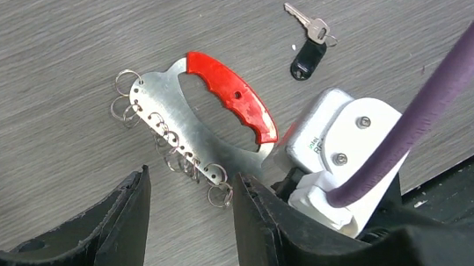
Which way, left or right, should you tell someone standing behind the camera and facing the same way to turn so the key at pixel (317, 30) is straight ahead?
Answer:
right
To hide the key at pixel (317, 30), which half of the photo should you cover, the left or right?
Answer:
right
